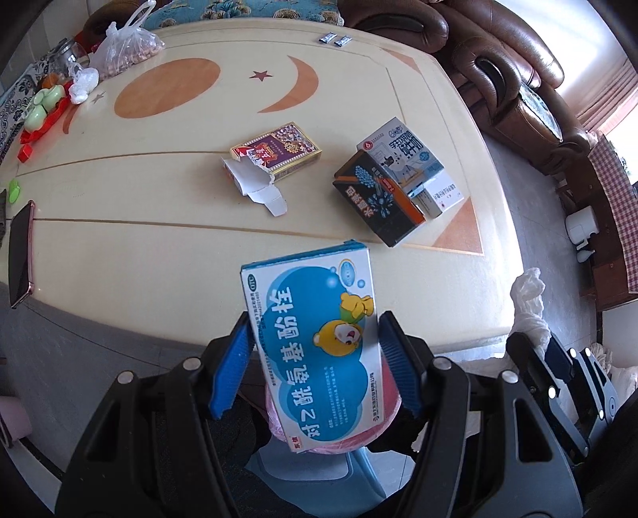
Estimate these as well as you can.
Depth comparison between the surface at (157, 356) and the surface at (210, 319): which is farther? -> surface at (157, 356)
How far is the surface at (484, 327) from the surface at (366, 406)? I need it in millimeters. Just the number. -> 240
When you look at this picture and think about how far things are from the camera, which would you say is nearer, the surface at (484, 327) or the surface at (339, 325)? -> surface at (339, 325)
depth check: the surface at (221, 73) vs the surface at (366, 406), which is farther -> surface at (221, 73)
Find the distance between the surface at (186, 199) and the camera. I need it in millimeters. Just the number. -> 234
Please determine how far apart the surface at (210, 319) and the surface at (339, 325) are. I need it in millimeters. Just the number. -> 148
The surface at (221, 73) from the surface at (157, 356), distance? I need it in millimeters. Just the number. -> 727
